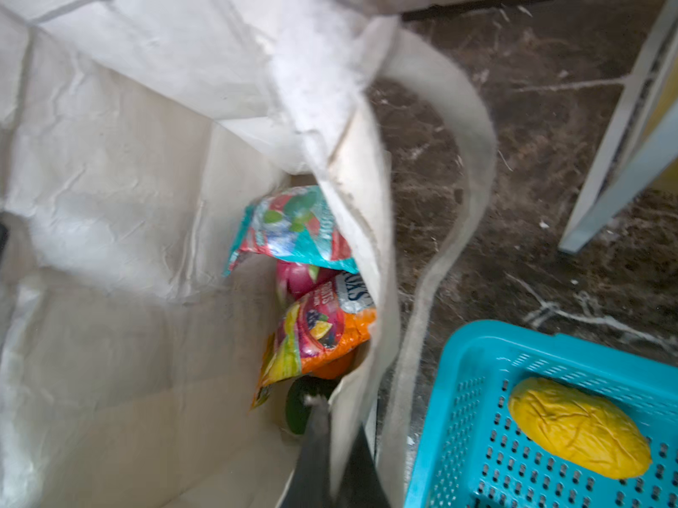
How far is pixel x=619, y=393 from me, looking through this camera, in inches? 7.9 in
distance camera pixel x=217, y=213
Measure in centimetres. 27.5 cm
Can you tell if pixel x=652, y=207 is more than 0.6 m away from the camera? no
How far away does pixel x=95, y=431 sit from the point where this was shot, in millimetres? 218 mm
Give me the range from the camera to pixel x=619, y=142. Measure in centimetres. 27.5 cm
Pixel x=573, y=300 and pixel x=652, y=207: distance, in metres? 0.101 m
